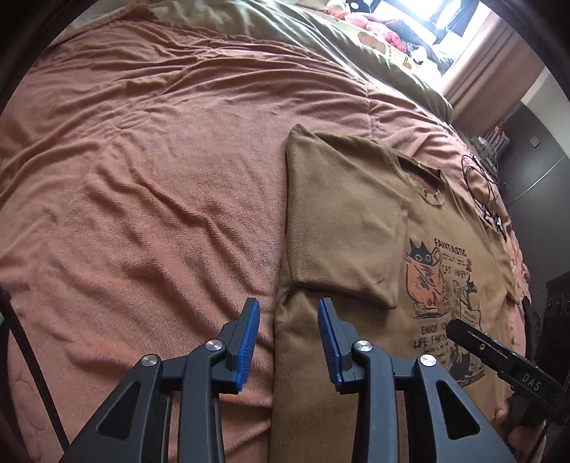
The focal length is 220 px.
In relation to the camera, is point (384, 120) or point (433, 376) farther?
point (384, 120)

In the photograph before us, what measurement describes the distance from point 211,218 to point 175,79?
12.09 inches

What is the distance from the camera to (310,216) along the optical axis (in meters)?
0.213

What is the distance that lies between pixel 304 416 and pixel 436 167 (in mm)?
552

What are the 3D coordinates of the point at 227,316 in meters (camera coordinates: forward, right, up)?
(0.152, -0.043, -0.051)

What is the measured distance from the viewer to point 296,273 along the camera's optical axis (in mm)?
175

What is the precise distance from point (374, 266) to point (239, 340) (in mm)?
168

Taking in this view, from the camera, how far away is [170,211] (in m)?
0.176

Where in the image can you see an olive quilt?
(321, 53)

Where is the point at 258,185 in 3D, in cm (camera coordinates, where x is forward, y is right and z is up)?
(22.4, -2.9, 6.5)

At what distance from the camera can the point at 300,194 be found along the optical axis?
0.727 feet

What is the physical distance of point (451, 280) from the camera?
251 mm

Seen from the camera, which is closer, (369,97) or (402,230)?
(402,230)

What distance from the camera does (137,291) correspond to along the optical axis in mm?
138

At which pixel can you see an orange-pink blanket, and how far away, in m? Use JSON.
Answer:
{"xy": [160, 178], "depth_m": 0.190}

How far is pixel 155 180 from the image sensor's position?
0.188 metres

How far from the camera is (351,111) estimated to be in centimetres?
36.8

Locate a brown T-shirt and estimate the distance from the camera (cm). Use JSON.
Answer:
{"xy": [460, 228], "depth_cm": 33.5}

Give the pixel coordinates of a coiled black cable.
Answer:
(481, 185)

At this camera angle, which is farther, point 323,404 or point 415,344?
point 415,344

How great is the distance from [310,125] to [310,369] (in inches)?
13.30

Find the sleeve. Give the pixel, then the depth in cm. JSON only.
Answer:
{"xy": [342, 228], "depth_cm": 22.1}
